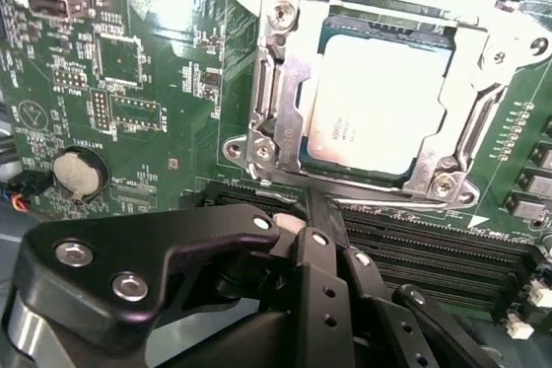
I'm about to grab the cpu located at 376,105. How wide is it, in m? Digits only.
0.04
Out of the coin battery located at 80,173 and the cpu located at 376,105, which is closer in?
cpu
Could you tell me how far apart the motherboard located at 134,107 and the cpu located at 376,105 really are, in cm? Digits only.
9
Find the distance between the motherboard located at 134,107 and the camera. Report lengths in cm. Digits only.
15
